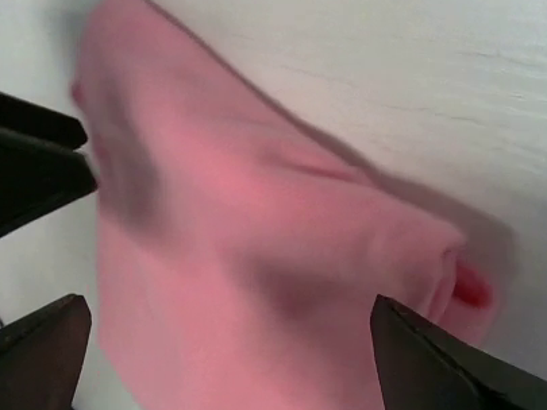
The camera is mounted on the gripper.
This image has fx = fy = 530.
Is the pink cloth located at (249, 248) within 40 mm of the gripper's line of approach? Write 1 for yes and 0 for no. 1
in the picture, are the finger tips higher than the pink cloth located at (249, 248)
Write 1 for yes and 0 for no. 0
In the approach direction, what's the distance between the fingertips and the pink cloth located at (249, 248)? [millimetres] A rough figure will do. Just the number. 36
